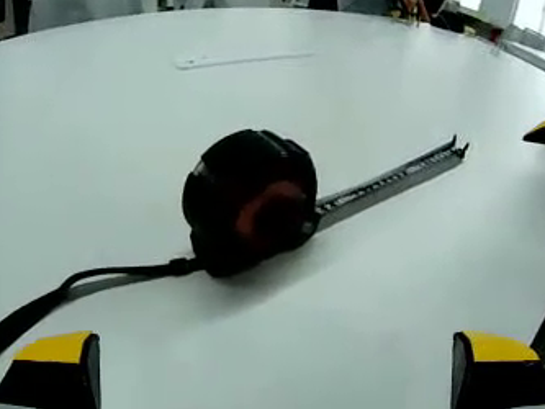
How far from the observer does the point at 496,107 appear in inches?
24.33

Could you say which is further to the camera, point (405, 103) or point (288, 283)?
point (405, 103)

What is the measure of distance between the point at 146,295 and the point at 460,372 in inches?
7.29

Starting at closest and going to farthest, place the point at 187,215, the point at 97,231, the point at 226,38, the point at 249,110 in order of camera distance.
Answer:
the point at 187,215 → the point at 97,231 → the point at 249,110 → the point at 226,38

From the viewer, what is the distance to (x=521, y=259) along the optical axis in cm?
26.3

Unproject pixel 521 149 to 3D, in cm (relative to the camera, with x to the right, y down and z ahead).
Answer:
(41.2, -8.4, 46.2)

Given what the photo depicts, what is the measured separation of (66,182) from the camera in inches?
11.48

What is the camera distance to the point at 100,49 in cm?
63.0

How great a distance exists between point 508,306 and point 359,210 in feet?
0.513

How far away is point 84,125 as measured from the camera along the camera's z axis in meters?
0.374

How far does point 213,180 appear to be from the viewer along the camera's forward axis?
0.191 metres

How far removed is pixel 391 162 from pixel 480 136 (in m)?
0.224

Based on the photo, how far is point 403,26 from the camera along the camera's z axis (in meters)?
1.329

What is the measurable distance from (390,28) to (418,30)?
0.250 metres

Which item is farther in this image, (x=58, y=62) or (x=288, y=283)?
(x=58, y=62)

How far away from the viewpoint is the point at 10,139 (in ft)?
1.115

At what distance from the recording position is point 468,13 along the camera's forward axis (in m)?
4.302

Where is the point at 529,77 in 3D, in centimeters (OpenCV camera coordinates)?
(102.7, -49.0, 103.5)

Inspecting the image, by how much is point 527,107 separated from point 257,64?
2.248 ft

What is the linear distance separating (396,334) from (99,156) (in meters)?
0.319

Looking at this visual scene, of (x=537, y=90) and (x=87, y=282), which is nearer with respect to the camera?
(x=87, y=282)

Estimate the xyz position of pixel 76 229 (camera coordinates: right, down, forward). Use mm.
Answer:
(-160, 23, 250)

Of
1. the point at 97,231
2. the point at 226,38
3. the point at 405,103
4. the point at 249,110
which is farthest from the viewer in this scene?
the point at 226,38
